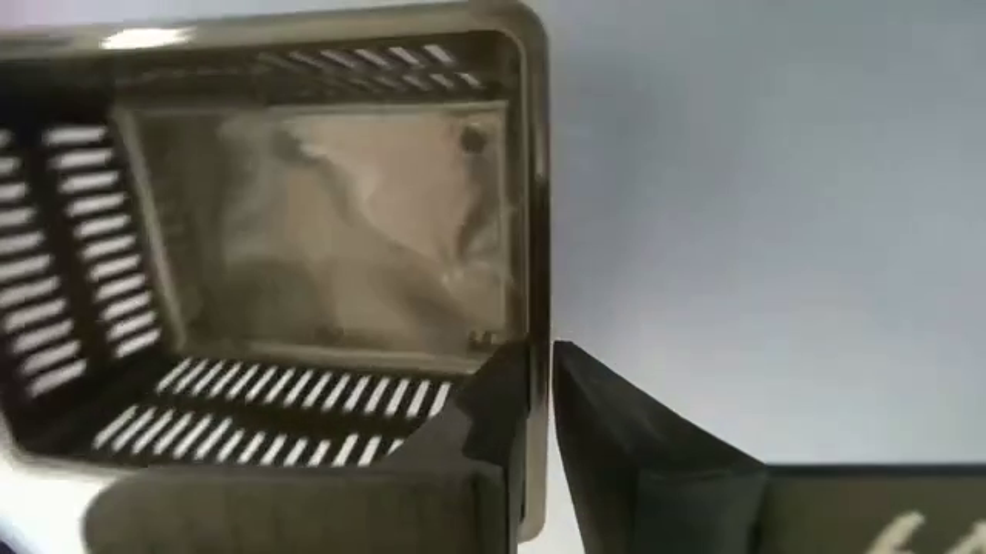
Q: If the end effector travels 40 millimetres straight along where it's pointed, does it stop short of the black basket at x=308, y=231? Yes or no?
A: yes
Q: Relative to the claw's center line in the wrist camera, how far up or down is the black basket at x=308, y=231? [millimeters]
A: 12 millimetres up
Q: How far to the left or right of where the gripper is pointing is the black basket at x=308, y=231? [millimeters]
A: 76 millimetres left
